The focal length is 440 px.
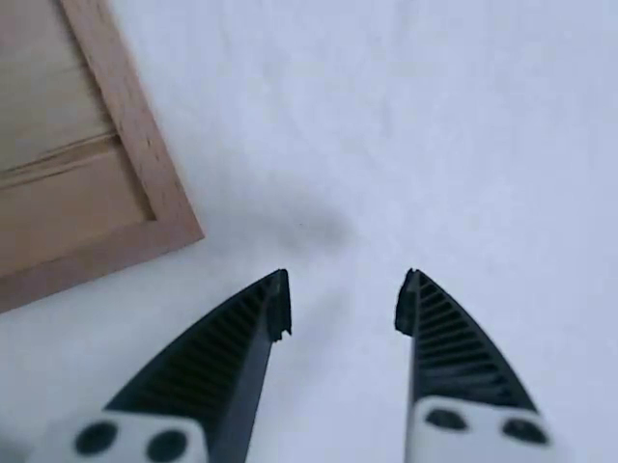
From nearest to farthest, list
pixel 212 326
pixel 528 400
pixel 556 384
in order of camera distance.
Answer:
pixel 528 400, pixel 212 326, pixel 556 384

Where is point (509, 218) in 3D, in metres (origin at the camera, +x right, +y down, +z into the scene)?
(0.074, -0.002, 0.157)

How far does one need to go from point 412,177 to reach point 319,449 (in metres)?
0.106

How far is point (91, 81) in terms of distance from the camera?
0.123 metres

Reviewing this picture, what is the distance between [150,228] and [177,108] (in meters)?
0.037

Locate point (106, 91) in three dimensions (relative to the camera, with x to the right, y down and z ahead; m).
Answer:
(-0.054, -0.037, 0.122)

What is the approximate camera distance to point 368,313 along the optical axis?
0.514ft

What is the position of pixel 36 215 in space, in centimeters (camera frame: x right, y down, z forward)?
(-7.8, -0.3, 12.9)

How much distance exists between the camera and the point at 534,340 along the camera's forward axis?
172 mm

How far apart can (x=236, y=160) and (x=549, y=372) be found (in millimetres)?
149

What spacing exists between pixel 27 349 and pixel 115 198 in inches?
2.22

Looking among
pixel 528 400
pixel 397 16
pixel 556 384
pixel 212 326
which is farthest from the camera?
pixel 556 384

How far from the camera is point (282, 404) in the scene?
159mm

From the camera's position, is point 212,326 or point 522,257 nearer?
point 212,326

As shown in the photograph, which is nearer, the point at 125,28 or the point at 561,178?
the point at 125,28

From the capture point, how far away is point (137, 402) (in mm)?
84

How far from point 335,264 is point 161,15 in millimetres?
93

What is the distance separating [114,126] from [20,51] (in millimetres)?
30

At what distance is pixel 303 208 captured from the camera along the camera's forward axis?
0.144m

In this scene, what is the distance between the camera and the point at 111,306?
13.9 centimetres

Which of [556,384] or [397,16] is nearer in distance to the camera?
[397,16]

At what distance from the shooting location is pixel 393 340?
161 mm

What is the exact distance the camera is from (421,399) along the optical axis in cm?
7.9
